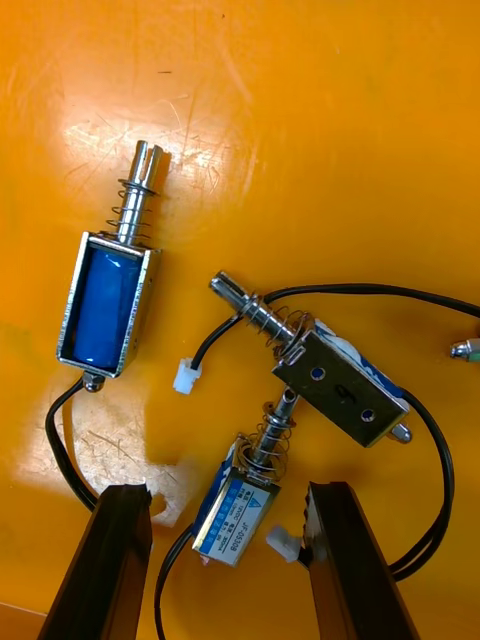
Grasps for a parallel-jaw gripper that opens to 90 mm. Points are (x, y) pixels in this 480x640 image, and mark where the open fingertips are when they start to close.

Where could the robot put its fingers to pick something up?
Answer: [[50, 248], [202, 294]]

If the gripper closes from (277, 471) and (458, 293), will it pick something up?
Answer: No

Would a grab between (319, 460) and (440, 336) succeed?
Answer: Yes

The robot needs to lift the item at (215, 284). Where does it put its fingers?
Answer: [[261, 404], [368, 289]]

